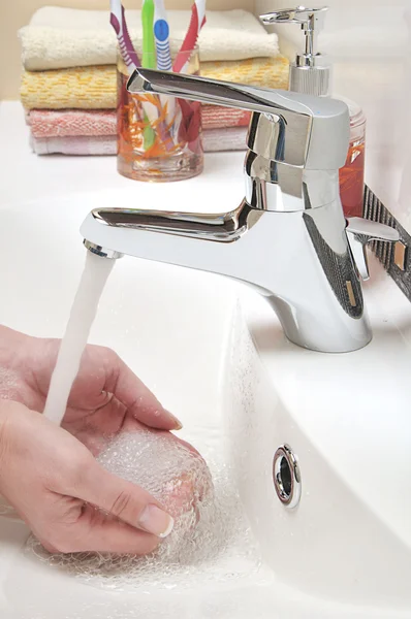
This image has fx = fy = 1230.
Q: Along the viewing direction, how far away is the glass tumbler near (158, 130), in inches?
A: 44.4 inches
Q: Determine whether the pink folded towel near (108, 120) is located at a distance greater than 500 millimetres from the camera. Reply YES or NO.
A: YES
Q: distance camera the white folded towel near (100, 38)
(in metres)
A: 1.175 metres
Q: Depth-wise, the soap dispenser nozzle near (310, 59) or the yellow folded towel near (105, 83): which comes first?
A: The soap dispenser nozzle
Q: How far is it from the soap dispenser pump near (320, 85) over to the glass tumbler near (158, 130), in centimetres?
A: 27.4 centimetres
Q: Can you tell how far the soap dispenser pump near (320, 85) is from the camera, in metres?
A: 0.883 metres
